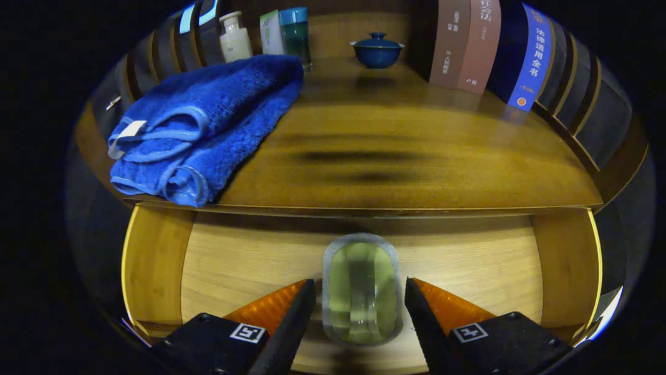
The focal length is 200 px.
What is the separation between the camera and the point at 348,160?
0.121m

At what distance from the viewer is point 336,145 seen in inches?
5.19

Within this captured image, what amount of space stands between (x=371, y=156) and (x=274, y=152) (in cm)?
6.5

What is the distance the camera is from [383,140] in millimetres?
131

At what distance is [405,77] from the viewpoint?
0.208m

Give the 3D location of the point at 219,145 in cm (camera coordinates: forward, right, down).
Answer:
(11.2, -7.2, -3.1)

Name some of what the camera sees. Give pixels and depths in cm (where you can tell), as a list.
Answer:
- wooden tabletop (395, 151): 12.2 cm
- blue lidded bowl (376, 49)
- white bottle (236, 35)
- teal tumbler (295, 35)
- folded blue towel (208, 126): 9.6 cm
- clear oblong soap box (361, 289)

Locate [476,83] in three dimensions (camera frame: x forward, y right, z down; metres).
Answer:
(0.172, 0.166, -0.154)

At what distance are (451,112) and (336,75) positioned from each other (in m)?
0.152

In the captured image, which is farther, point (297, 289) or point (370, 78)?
point (370, 78)

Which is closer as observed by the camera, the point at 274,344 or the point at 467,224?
the point at 274,344

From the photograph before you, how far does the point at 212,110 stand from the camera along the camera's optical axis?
0.094 meters

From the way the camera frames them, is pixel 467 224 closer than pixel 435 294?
No

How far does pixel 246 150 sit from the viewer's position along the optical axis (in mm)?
125

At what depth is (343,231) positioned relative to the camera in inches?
8.45

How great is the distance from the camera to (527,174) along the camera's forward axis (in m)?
0.098

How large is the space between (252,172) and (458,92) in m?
0.237

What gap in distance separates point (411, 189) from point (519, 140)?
139mm
